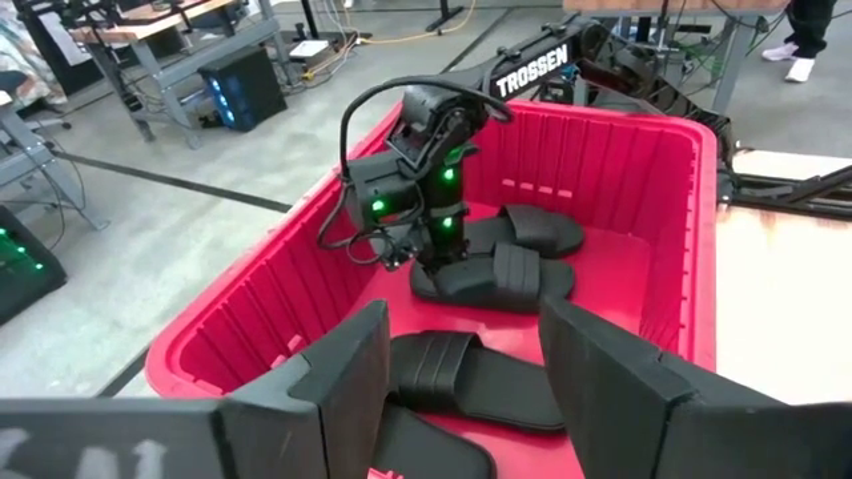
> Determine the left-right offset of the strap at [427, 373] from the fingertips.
12mm to the left
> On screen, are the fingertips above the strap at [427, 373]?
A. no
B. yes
B.
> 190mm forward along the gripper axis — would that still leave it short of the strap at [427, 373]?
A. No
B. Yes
B.
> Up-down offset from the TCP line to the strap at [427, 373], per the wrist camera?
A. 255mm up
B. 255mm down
B.
